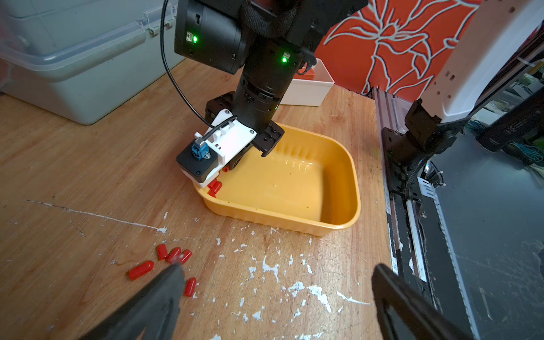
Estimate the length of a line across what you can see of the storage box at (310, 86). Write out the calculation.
Real size ~ 12.8 cm
Endpoints: (298, 105), (324, 65)
Size in the image = sqrt((324 - 298)**2 + (105 - 65)**2) = 48 px
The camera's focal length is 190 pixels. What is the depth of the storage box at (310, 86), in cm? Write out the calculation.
Distance = focal length * real size / size in the image = 190 * 12.8 / 48 = 50.7 cm
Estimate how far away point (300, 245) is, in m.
0.293
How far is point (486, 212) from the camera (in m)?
0.424
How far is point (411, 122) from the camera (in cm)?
40.4
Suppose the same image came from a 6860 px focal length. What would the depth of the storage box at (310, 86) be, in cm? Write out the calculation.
Distance = focal length * real size / size in the image = 6860 * 12.8 / 48 = 1829.3 cm
